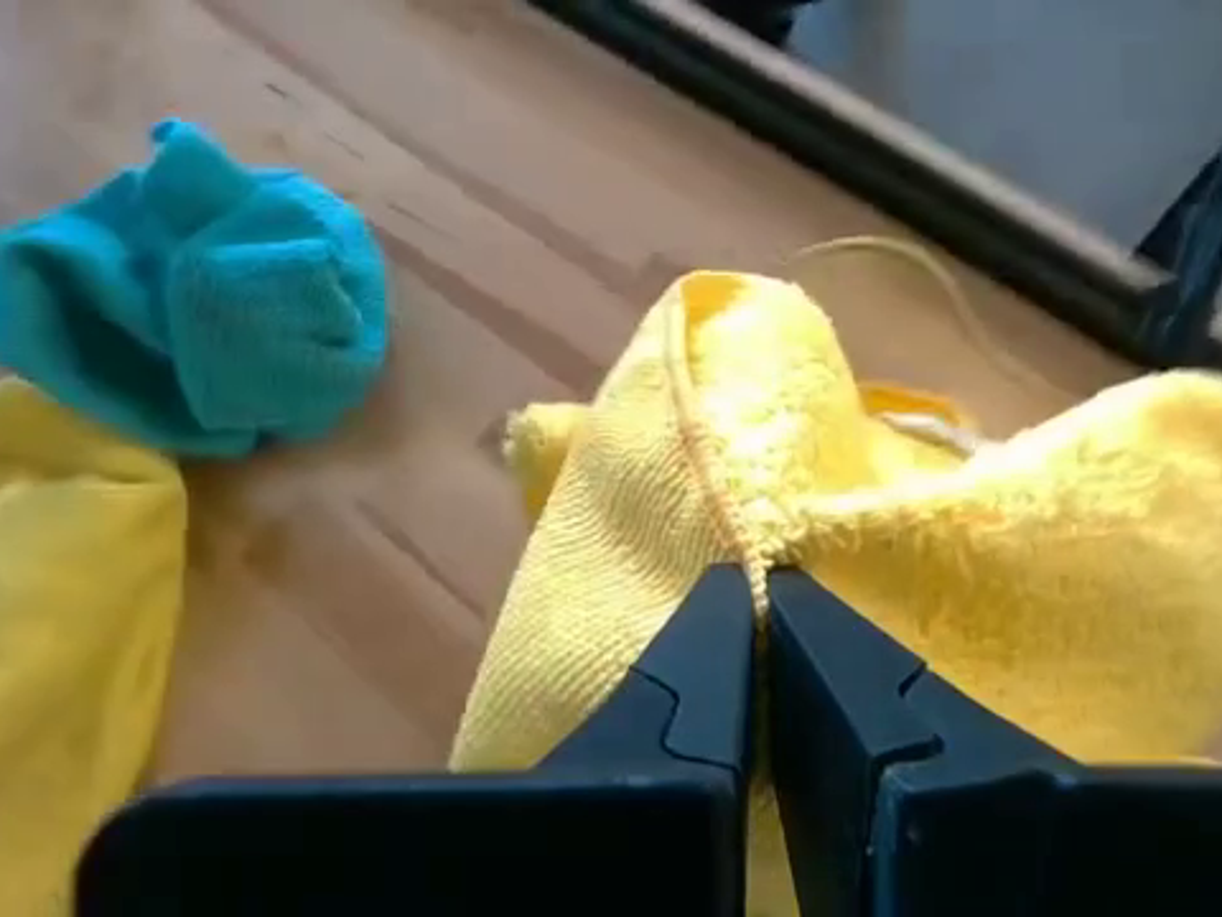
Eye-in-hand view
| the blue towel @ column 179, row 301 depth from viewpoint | 28.4 cm |
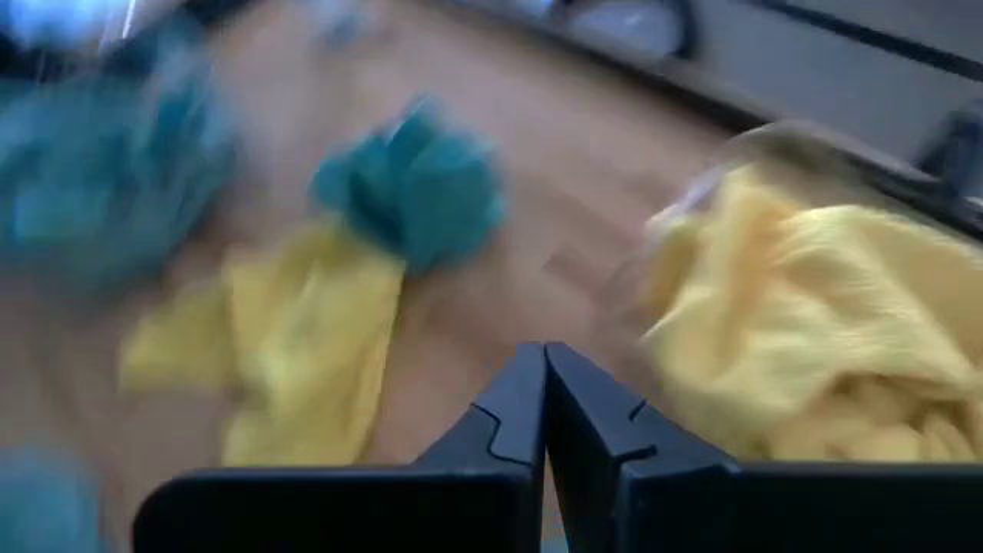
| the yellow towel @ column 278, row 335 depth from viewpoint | 34.1 cm |
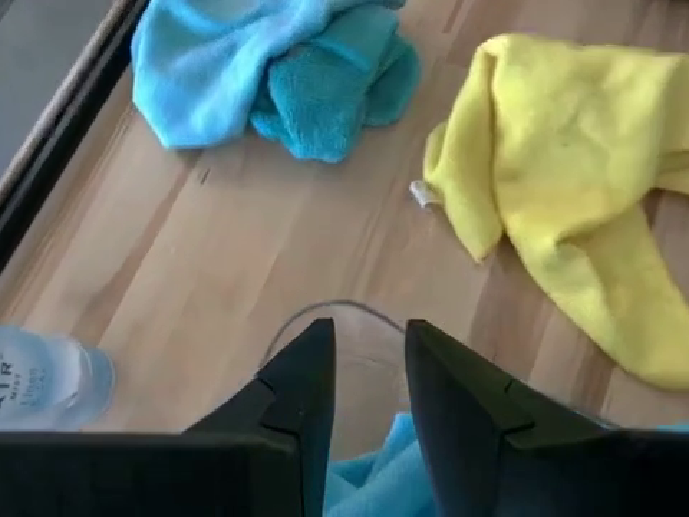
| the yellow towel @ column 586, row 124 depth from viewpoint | 28.2 cm |
